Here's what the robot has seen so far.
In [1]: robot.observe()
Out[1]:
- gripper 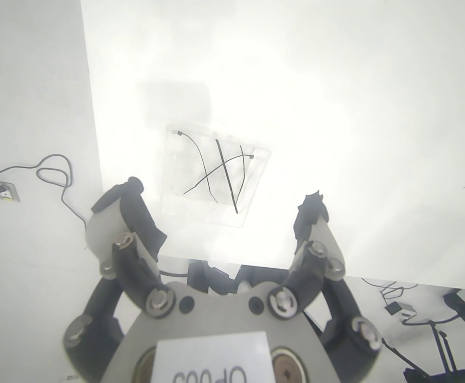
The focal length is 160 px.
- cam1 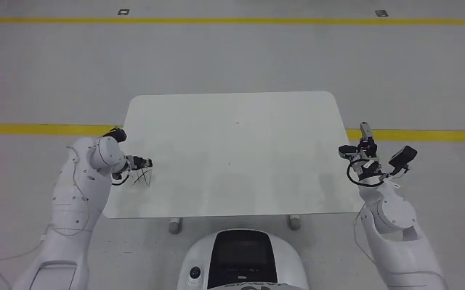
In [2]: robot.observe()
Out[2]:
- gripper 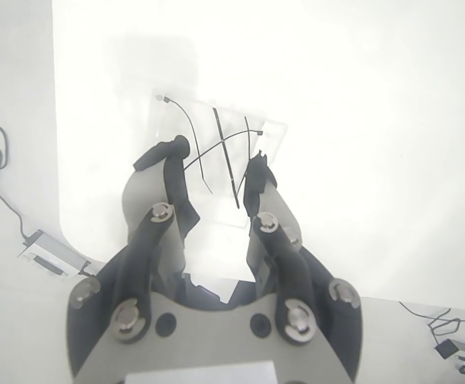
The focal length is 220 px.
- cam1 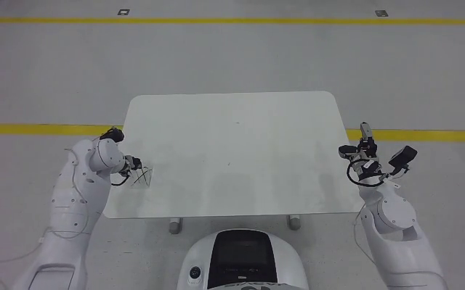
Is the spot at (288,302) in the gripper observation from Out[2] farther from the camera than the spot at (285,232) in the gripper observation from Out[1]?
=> no
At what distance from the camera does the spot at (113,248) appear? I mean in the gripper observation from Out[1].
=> 8cm
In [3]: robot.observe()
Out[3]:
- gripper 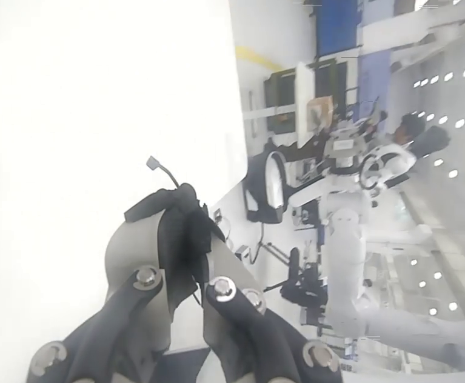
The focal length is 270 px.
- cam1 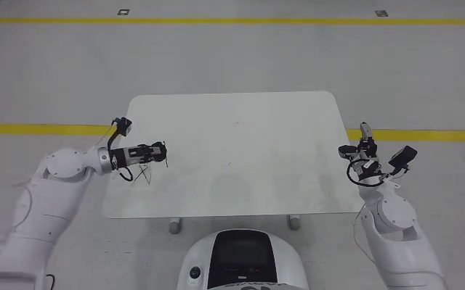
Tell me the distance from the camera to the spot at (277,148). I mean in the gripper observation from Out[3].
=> 333cm
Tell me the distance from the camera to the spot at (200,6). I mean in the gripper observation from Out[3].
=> 60cm
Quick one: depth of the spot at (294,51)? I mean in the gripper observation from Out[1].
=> 15cm
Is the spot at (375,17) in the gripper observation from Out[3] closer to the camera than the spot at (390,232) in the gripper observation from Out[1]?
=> no
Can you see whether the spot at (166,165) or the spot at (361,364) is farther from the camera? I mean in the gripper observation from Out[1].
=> the spot at (166,165)
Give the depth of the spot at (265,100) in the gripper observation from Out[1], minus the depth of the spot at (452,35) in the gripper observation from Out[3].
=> -576cm
